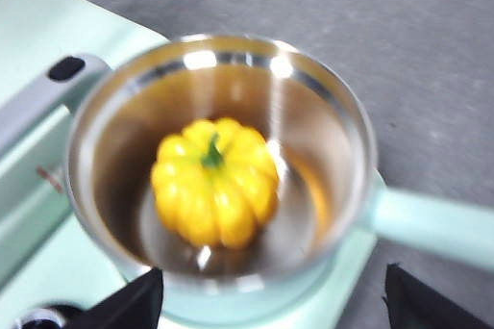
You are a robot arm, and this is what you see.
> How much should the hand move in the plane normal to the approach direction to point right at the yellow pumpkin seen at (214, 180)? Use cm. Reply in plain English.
To center the yellow pumpkin seen at (214, 180) on the tool axis, the gripper moves 3.4cm to the left and 2.0cm down.
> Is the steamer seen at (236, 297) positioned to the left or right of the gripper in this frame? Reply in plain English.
From the hand's current position, the steamer seen at (236, 297) is to the left.
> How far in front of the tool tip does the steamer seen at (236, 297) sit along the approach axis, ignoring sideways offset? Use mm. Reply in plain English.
The steamer seen at (236, 297) lies ahead of the gripper tips, along the gripper axis, by 53mm.
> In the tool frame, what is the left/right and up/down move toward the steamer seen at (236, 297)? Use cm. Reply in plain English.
The alignment correction needed for the steamer seen at (236, 297) in the end effector's frame is 1.7cm to the left and 4.6cm down.
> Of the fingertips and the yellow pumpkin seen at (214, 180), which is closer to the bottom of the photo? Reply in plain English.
The fingertips are nearer the bottom of the photo than the yellow pumpkin seen at (214, 180).
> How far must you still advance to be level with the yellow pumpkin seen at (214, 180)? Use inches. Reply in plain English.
The approach-axis offset between the TCP and the yellow pumpkin seen at (214, 180) is 5.0in.
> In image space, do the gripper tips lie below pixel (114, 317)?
No.
